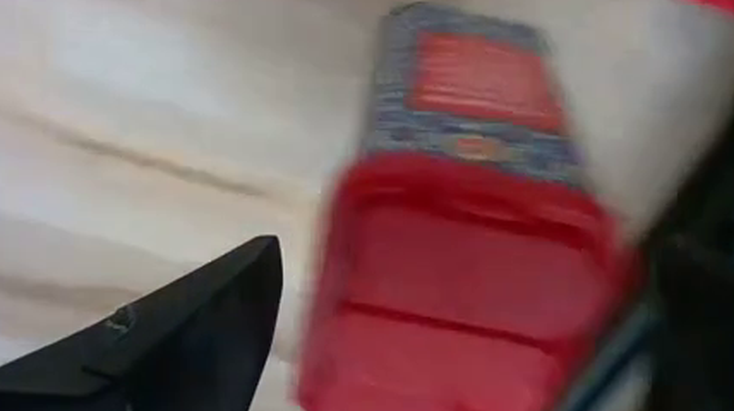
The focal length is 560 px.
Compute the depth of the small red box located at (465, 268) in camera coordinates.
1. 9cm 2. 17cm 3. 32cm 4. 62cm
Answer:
1.
